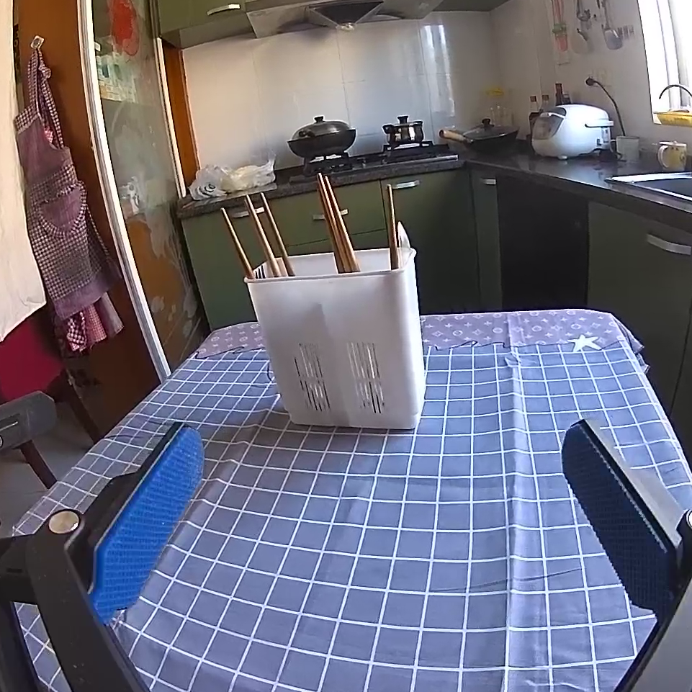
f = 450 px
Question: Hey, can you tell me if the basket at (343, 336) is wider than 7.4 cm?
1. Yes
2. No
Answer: 1

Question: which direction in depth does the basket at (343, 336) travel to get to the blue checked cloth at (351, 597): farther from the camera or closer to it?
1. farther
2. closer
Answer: 2

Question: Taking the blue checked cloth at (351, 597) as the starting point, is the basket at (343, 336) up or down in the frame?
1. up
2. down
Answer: 1

